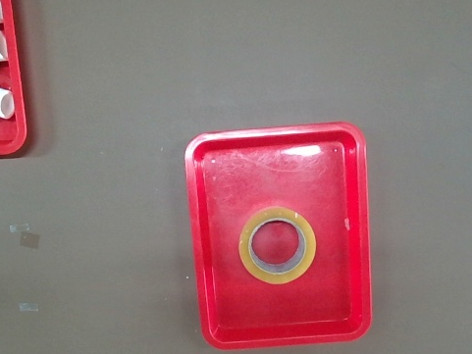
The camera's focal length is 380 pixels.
The estimated width of the tape at column 244, row 245 is 112 mm.
Seen from the camera, the tray at column 226, row 295 lies at a depth of 616 mm.
